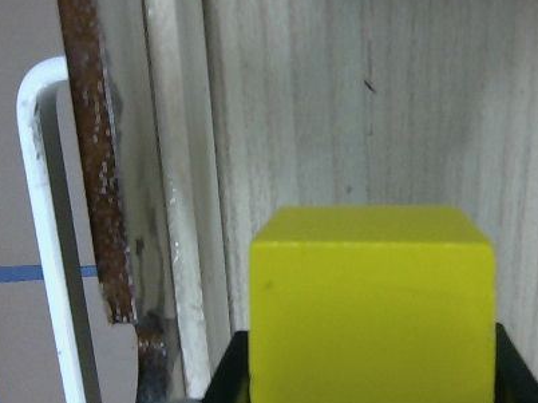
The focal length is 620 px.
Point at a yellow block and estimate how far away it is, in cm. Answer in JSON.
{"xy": [372, 348], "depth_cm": 13.3}
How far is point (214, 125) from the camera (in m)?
0.220
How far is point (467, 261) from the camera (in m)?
0.132
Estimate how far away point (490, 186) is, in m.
0.227
